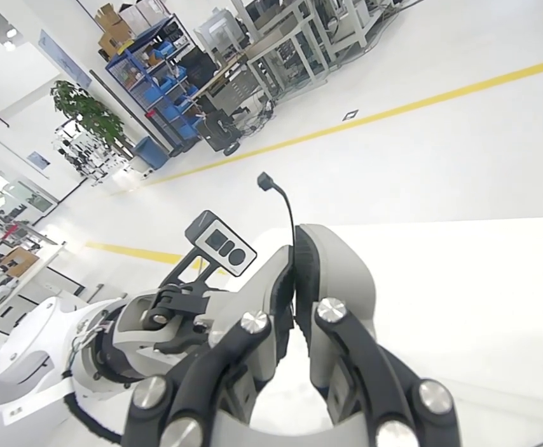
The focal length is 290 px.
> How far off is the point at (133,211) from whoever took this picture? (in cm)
447.6 centimeters, roughly.
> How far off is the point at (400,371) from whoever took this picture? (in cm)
7.1 centimeters, roughly.
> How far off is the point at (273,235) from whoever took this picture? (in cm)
63.5 centimeters, roughly.
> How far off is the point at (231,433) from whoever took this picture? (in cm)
5.9 centimeters, roughly.
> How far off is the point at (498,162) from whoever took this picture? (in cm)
129.6 centimeters, roughly.
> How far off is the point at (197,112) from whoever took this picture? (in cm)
477.7 centimeters, roughly.
